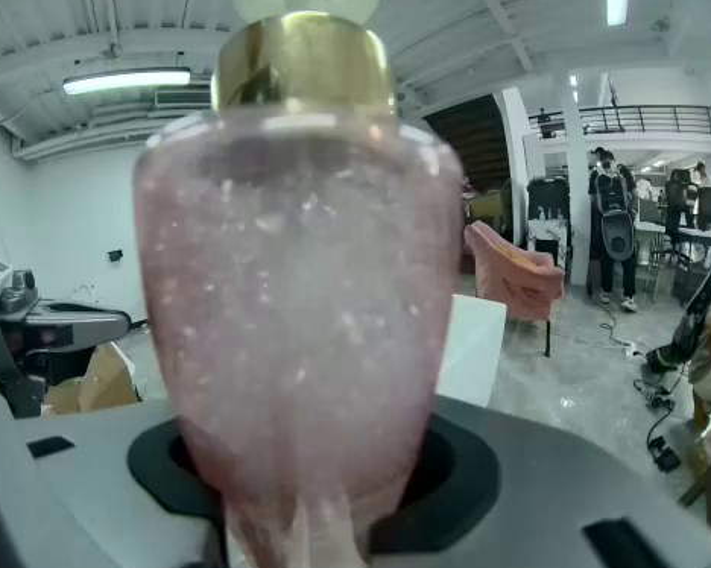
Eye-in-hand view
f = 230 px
Input: From the camera, how far is the spot at (459, 85)? No need to be exact.
Output: 2.7 m or so.
Input: Depth estimate for the spot at (506, 145), please. No need to be exact.
Output: Somewhere near 3.6 m.
Input: Roughly how much farther back than the spot at (129, 108) is the spot at (432, 87)? No need to be exact.
Output: By about 1.5 m.
Input: Is it the spot at (497, 392) or the spot at (509, 330) that's closer to the camera?
Output: The spot at (497, 392) is closer.
